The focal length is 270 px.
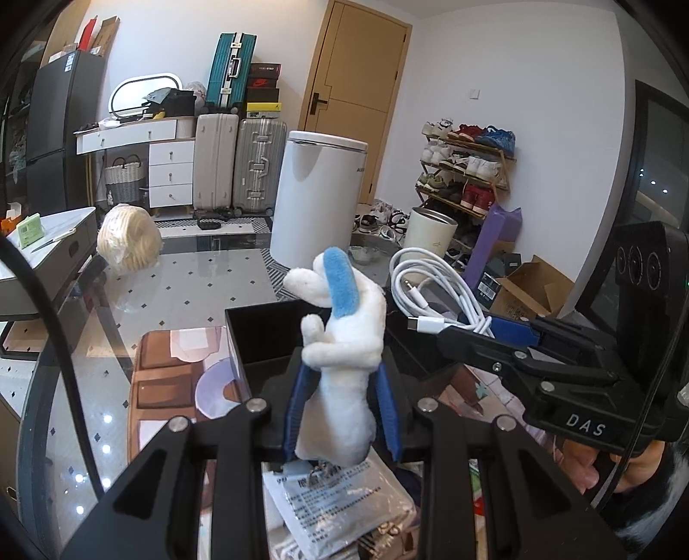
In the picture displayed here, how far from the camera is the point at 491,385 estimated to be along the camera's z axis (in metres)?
0.28

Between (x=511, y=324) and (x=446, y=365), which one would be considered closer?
(x=511, y=324)

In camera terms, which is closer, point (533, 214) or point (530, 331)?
point (530, 331)

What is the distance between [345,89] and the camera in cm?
197.3

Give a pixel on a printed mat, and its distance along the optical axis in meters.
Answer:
[172,379], 0.206 meters

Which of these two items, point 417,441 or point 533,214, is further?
point 533,214

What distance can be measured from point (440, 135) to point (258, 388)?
189.6cm

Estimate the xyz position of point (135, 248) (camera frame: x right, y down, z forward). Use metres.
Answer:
(-0.318, -0.057, 0.310)

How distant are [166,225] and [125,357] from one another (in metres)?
1.72

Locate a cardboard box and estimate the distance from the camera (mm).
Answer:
[530, 289], 1197 mm

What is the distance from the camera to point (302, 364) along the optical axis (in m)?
0.10

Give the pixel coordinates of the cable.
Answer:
(435, 284)

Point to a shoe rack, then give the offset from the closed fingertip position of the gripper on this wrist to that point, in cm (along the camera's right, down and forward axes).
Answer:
[465, 172], offset (76.5, -74.0, 128.1)

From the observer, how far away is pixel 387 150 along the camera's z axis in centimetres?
246.5

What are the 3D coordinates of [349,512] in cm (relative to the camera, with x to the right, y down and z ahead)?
(0.4, 14.4, 12.2)

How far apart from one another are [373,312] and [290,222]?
328 millimetres

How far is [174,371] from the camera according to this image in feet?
0.70

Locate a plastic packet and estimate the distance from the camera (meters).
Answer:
(340, 508), 0.123 meters

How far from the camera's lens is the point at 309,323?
111 mm

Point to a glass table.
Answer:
(108, 345)

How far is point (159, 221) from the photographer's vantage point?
62.20 inches

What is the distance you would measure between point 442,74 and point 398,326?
2.46 meters

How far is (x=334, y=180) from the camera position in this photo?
1.227 feet
